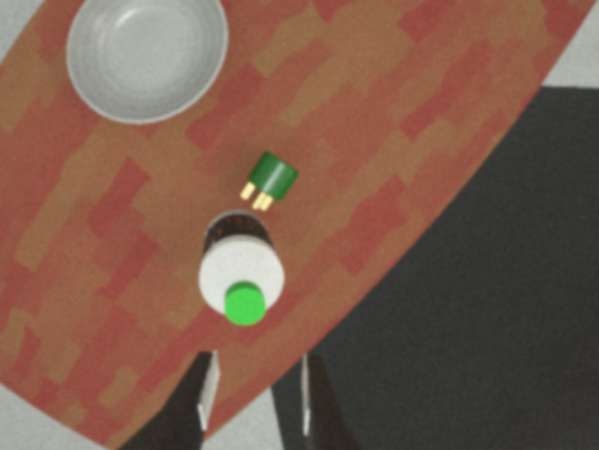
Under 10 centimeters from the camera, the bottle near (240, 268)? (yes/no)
no
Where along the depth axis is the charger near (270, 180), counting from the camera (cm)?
31.7 centimeters
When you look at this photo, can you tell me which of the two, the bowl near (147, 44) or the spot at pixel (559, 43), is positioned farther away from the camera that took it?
the spot at pixel (559, 43)
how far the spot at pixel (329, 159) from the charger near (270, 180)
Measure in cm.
8.2 centimeters
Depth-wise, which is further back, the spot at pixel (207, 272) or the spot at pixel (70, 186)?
the spot at pixel (70, 186)
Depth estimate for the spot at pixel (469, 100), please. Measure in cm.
38.0 centimeters
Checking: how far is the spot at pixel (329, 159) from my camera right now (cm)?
36.7 centimeters
